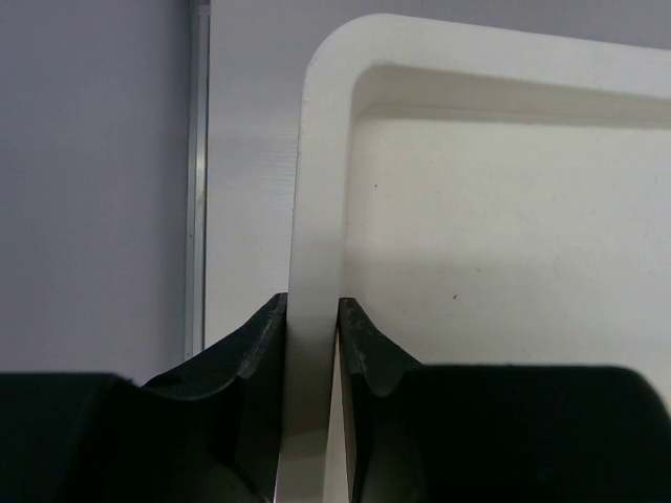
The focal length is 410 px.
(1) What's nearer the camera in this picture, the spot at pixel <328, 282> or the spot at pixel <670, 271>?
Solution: the spot at pixel <328, 282>
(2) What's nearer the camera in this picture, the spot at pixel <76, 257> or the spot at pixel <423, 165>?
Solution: the spot at pixel <423, 165>
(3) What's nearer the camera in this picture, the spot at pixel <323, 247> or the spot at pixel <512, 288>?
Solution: the spot at pixel <323, 247>
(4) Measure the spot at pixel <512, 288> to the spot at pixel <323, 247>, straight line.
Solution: roughly 7.8 cm
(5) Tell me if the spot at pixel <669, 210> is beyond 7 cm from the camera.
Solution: yes
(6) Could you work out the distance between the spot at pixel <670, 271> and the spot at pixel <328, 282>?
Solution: roughly 13.3 cm
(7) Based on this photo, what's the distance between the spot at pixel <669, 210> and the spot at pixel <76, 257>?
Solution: roughly 33.6 cm
